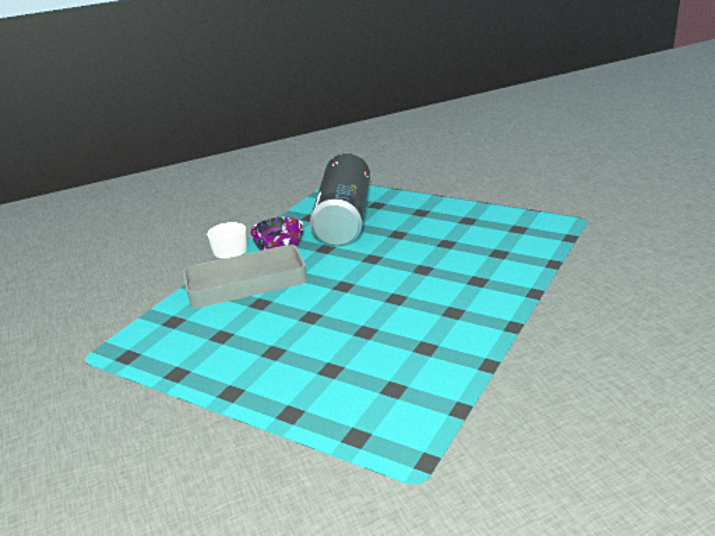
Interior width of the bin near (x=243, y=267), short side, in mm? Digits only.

49

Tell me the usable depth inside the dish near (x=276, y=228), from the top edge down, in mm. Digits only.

13

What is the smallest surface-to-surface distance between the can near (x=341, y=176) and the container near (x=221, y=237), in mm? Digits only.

69

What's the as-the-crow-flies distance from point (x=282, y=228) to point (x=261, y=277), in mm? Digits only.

120

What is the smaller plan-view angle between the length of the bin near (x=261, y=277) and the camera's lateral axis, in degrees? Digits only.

17

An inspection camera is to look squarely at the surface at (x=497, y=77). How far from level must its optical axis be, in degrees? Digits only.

0

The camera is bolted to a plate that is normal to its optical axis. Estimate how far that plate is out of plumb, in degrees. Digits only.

30

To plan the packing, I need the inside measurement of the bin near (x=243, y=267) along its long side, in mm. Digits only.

108

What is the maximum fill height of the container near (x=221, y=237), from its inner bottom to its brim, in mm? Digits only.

17

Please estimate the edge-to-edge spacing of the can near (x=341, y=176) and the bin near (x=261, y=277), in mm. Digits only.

29

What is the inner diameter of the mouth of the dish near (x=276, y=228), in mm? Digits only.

53

